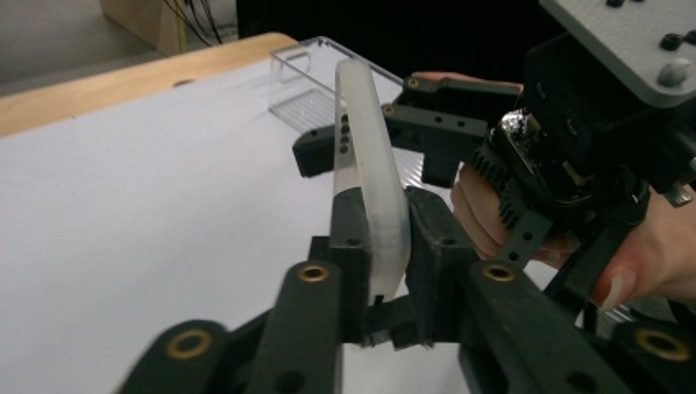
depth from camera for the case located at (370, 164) About 4.3 inches
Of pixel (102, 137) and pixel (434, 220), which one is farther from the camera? Pixel (102, 137)
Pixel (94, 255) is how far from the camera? About 10.4 inches
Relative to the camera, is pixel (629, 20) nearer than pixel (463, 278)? No
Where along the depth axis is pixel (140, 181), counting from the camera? About 12.7 inches
